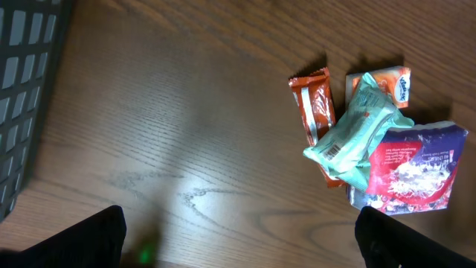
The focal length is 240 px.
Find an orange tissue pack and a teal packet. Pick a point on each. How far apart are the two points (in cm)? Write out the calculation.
Orange tissue pack: at (390, 80), depth: about 29.3 cm
Teal packet: at (349, 134), depth: about 28.3 cm
Difference in the image plane: about 8.6 cm
Depth difference = 29.3 - 28.3 = 1.0 cm
Total distance = sqrt(difference in the image plane^2 + depth difference^2) = sqrt(8.6^2 + 1.0^2) = 8.7 cm
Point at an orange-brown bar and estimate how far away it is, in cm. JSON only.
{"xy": [314, 105], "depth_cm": 31.0}
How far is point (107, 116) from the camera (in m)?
0.310
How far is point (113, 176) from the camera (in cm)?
34.1
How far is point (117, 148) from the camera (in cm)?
32.7
